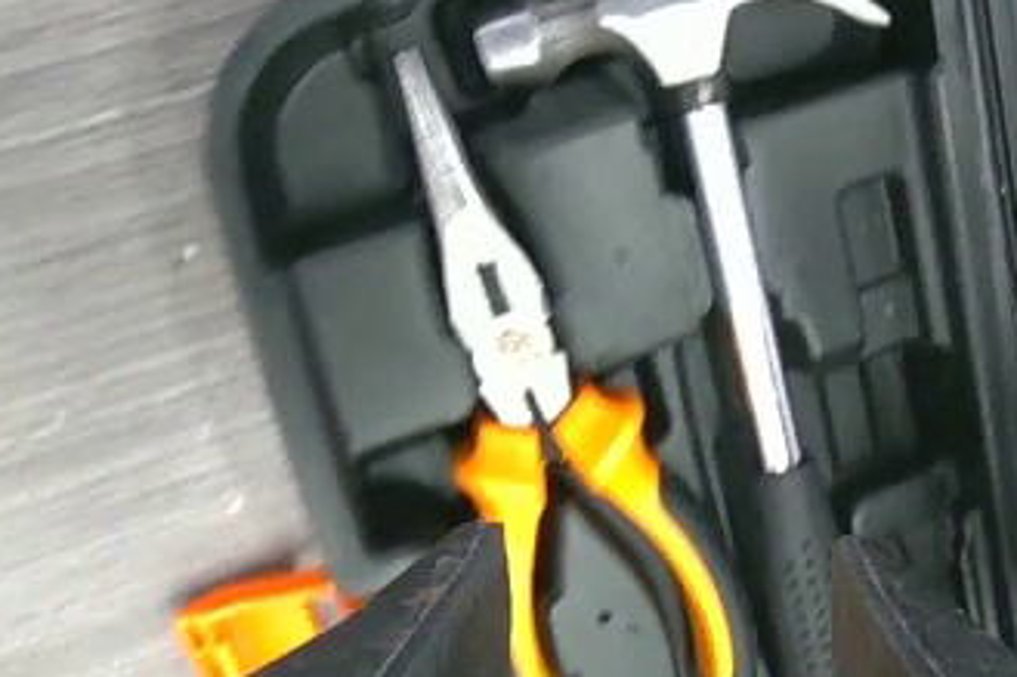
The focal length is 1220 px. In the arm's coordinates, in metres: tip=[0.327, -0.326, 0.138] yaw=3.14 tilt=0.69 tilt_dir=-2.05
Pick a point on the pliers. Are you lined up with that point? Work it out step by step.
Pliers: at (493, 295)
Where the gripper would land if it went straight down: (492, 372)
Error right in the image ≈ 0.000 m
Error up in the image ≈ 0.015 m
Image right, in the arm's axes = (cos(yaw), sin(yaw)) = (cos(3.14), sin(3.14)) = (-1.000, 0.002)
Image up, in the arm's axes = (-sin(yaw), cos(yaw)) = (-0.002, -1.000)
Move = error right × image right + error up × image up = 0.000 × (-1.000, 0.002) + 0.015 × (-0.002, -1.000) = (0.000, -0.015) m
Target = tip + move = (0.327, -0.326) + (0.000, -0.015) = (0.327, -0.341) m
Length of the move = √(0.000² + (-0.015)²) = 0.015 m
Lined up (within 0.02 m)? 0.015 < 0.02, so yes
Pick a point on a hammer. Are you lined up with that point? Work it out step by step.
Hammer: at (666, 1)
Where the gripper would land if it went straight down: (492, 372)
Error right in the image ≈ 0.029 m
Error up in the image ≈ 0.069 m
Image right, in the arm's axes = (cos(yaw), sin(yaw)) = (cos(3.14), sin(3.14)) = (-1.000, 0.002)
Image up, in the arm's axes = (-sin(yaw), cos(yaw)) = (-0.002, -1.000)
Move = error right × image right + error up × image up = 0.029 × (-1.000, 0.002) + 0.069 × (-0.002, -1.000) = (-0.029, -0.069) m
Target = tip + move = (0.327, -0.326) + (-0.029, -0.069) = (0.298, -0.395) m
Length of the move = √((-0.029)² + (-0.069)²) = 0.075 m
Lined up (within 0.02 m)? 0.075 ≥ 0.02, so no
